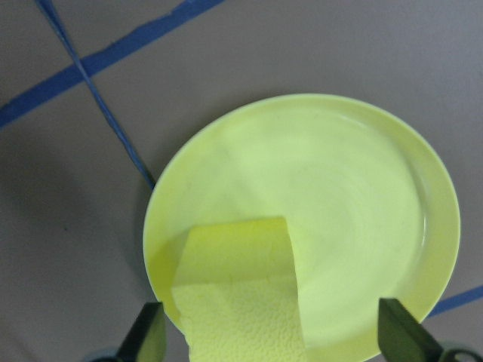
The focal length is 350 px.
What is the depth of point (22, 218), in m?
0.234
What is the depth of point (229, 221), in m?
0.225
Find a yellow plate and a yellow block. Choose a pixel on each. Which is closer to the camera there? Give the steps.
Yellow plate: pixel (392, 204), depth ≈ 22.1 cm
Yellow block: pixel (241, 289), depth ≈ 17.1 cm
Compare the depths: 17.1 < 22.1
Closer: yellow block
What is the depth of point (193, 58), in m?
0.198
